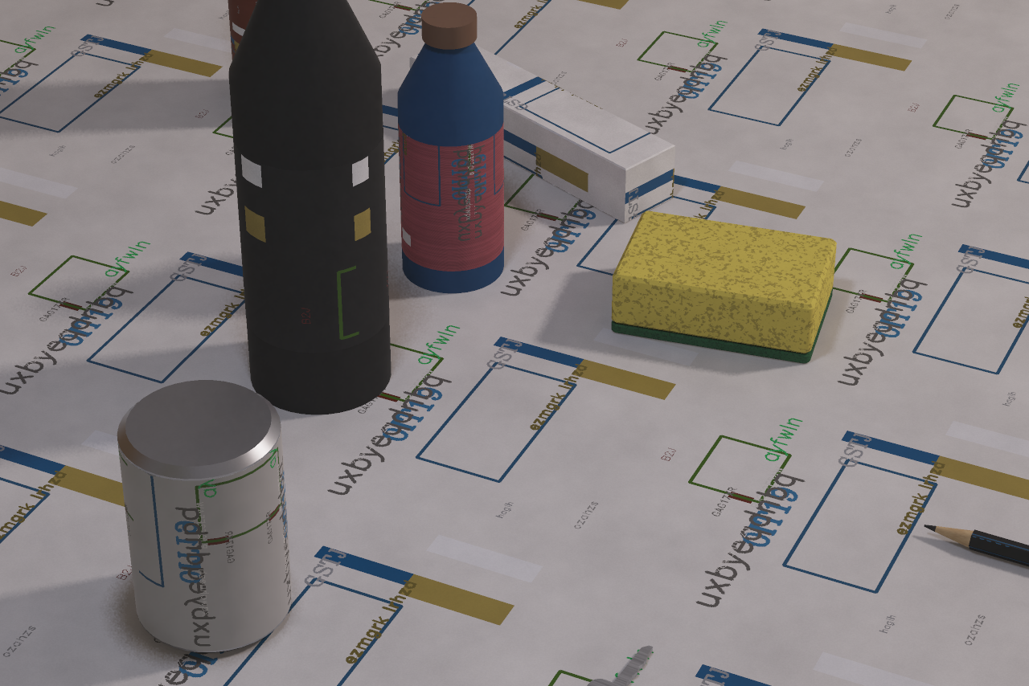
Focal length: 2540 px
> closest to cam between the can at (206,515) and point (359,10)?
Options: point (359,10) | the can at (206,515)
the can at (206,515)
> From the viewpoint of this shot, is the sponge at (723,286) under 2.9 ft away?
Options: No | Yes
No
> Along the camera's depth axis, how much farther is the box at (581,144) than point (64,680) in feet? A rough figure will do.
1 ft.
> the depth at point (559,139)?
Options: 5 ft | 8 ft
5 ft
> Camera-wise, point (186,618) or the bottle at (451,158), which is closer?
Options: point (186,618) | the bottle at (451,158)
point (186,618)
